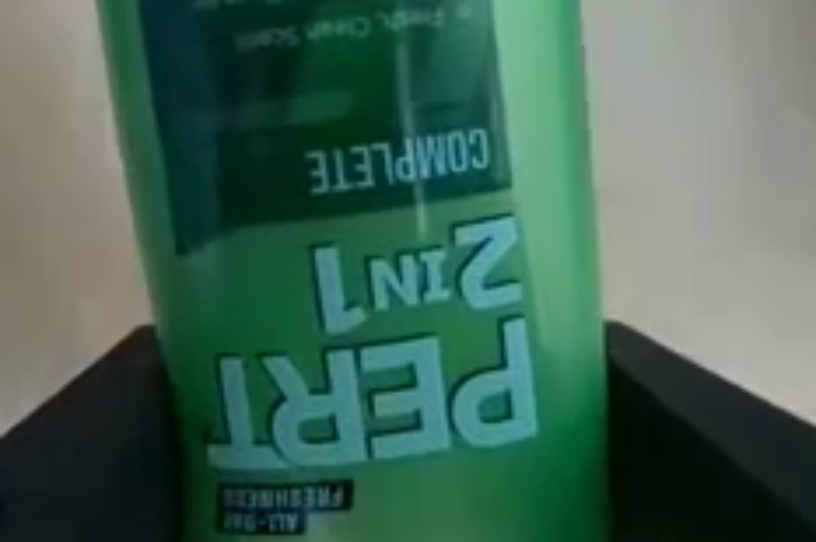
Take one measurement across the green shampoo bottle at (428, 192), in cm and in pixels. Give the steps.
Actual span ≈ 3.5 cm
Edges: (134, 219), (591, 178)
Apparent span = √((591 - 134)² + (219 - 178)²) = 459 px
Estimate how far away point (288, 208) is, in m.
0.081
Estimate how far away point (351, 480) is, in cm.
8.3
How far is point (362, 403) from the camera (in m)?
0.082
